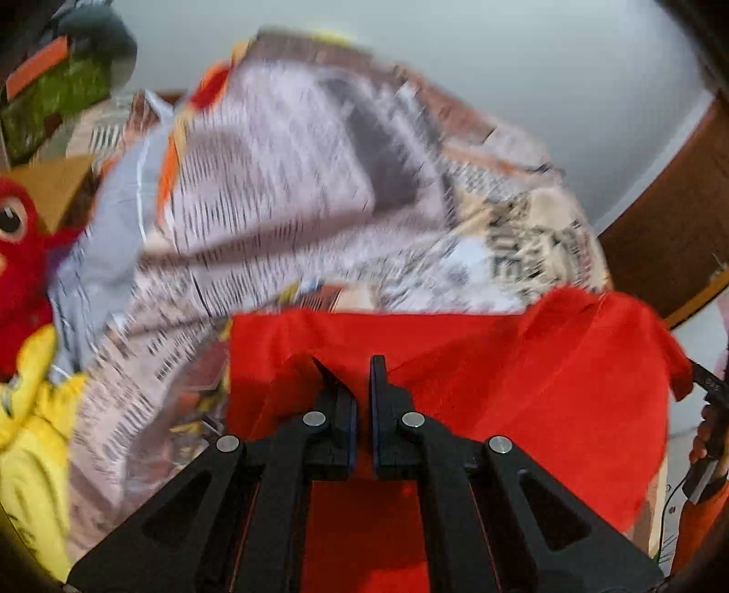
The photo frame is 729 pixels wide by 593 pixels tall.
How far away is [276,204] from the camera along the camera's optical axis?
19.2cm

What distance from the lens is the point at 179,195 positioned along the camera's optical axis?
173 millimetres

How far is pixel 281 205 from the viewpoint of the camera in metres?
0.194

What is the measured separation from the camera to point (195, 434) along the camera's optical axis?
159 millimetres

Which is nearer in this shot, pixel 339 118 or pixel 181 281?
pixel 181 281

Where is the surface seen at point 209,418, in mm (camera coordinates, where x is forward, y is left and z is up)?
(169, 116, -93)

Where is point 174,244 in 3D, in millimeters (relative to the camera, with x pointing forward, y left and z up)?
(169, 140, 36)

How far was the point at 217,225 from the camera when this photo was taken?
182 millimetres

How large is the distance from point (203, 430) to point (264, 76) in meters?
0.299

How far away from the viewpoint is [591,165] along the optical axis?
3.704 ft

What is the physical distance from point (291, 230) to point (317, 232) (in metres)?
0.028

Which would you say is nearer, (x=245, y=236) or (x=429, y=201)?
(x=245, y=236)

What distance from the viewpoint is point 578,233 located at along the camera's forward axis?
0.328 meters

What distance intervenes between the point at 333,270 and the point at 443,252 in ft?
0.376

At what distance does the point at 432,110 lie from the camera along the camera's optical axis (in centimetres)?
34.4

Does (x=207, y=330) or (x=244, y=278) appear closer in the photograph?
(x=207, y=330)

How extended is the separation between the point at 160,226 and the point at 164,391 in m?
0.123

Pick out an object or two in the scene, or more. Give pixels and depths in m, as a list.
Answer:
- newspaper-print bedspread [283,219]: 0.198 m
